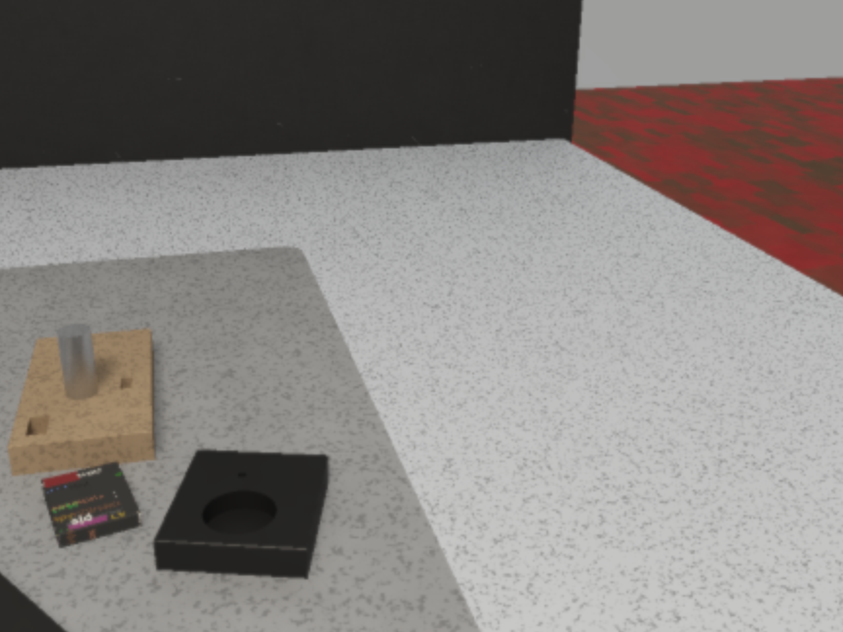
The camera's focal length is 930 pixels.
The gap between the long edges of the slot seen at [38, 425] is 1.1 cm.
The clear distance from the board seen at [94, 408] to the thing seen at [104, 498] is 1.0 cm.
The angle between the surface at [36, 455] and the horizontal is 89°.
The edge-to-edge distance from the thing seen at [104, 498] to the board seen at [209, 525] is 1.6 cm.
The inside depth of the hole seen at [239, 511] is 1.0 cm.
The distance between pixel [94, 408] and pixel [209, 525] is 12.1 cm.
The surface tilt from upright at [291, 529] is 90°.
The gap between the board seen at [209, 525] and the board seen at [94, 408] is 3.0 cm.
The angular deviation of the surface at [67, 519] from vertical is 89°.
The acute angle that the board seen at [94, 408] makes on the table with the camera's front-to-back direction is 16°.
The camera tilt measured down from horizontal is 23°.
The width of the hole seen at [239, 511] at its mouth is 3.4 cm.
